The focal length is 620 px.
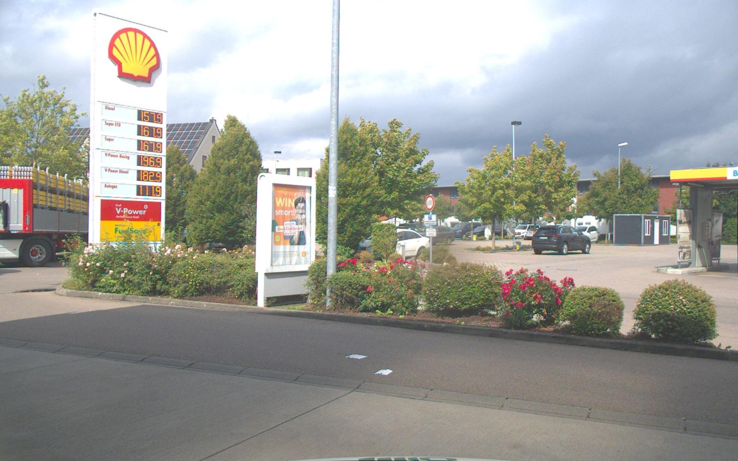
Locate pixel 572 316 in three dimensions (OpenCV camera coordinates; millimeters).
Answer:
(2857, 1240, 8968)

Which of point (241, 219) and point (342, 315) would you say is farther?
point (241, 219)

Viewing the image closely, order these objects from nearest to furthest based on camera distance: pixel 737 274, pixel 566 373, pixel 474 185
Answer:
pixel 566 373
pixel 737 274
pixel 474 185

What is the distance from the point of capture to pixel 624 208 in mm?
54994

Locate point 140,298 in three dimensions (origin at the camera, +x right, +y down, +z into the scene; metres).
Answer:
(-5.23, 1.52, 13.80)

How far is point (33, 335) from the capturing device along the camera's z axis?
933cm

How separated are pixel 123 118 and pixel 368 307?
31.5ft

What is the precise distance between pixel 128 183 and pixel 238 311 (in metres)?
7.17

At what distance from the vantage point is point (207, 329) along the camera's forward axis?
9.83m

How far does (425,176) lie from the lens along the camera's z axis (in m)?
31.4

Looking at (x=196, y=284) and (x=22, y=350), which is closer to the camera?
(x=22, y=350)

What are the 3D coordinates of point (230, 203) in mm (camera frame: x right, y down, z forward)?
(-7441, -1133, 32006)

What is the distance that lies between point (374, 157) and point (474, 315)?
21.2m

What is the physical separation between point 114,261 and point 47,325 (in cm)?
443

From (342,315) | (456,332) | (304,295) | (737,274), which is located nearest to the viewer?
(456,332)

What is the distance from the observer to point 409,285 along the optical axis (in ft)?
35.8

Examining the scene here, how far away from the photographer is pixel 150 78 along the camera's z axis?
17.6 meters

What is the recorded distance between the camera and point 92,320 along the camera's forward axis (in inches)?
433

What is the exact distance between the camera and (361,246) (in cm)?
2861

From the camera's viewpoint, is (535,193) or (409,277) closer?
(409,277)

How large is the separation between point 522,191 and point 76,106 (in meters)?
44.2

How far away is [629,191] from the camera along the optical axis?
55.1 meters

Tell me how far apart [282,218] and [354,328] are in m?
4.11
